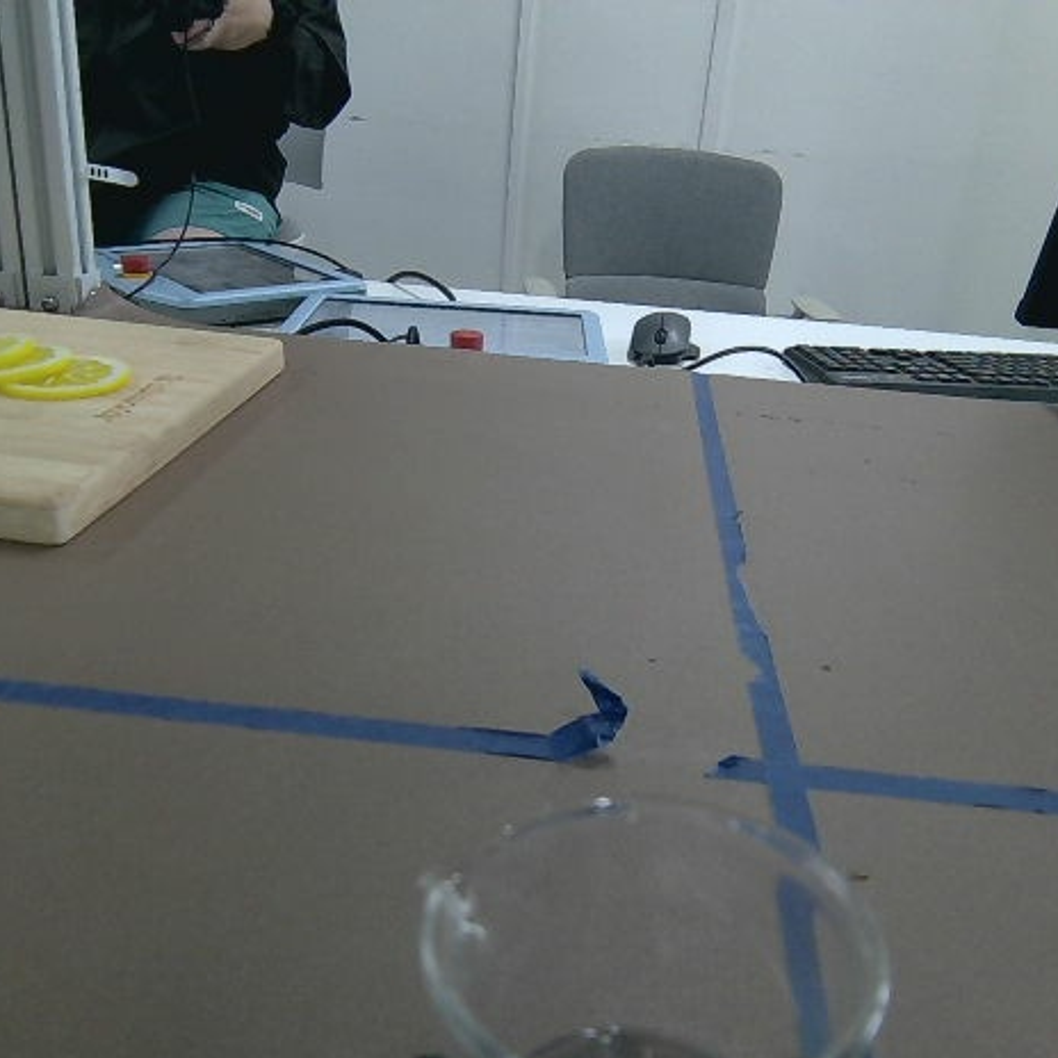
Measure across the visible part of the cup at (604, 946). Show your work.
True size ≈ 9.8 cm
Endpoints: (420, 946), (881, 946)
Apparent size = 881 − 420 = 461 px
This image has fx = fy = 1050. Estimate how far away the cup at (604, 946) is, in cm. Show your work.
Depth = focal length × true size / apparent size = 1050 × 9.8 / 461 = 22.3 cm
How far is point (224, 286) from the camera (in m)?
1.084
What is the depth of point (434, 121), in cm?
238.9
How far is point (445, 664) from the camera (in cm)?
31.7
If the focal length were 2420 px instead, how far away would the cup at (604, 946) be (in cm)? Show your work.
Depth = focal length × true size / apparent size = 2420 × 9.8 / 461 = 51.4 cm
